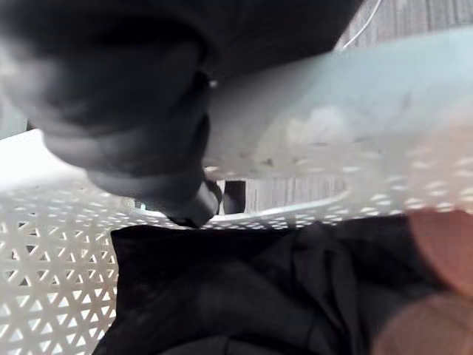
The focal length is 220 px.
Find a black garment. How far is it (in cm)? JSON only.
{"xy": [318, 288], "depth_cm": 15.3}
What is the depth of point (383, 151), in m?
0.067
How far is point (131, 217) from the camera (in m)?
0.171
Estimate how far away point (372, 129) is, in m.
0.057
